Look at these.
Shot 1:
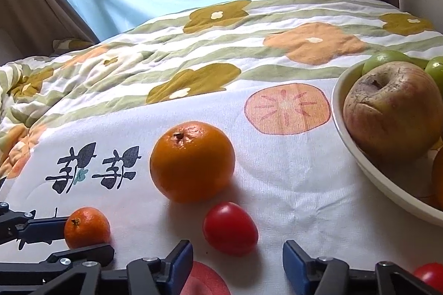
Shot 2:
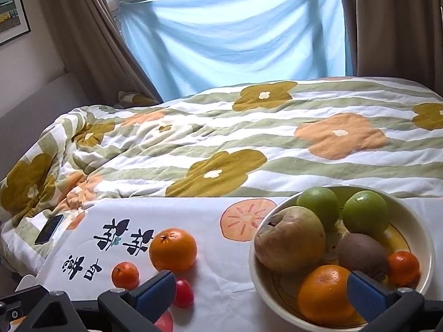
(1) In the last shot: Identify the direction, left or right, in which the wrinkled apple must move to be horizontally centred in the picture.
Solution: Left
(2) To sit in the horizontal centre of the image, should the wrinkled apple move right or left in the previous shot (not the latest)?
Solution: Left
